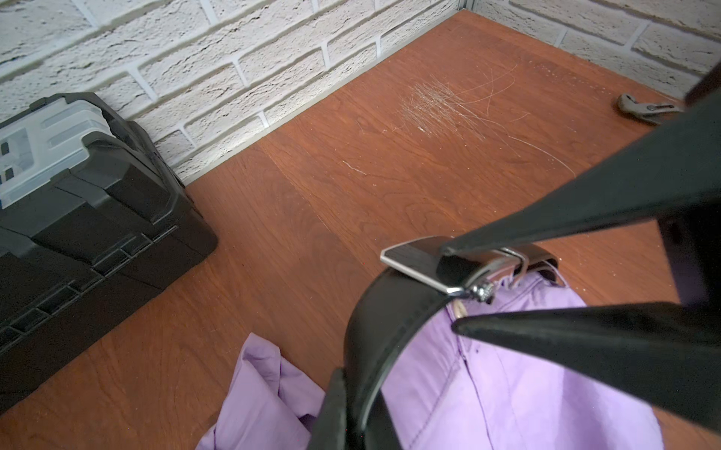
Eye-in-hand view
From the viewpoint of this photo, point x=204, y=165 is 51.1 centimeters away.
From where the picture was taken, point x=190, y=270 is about 39.3 centimeters away.
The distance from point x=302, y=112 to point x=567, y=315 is 55.9 centimeters.
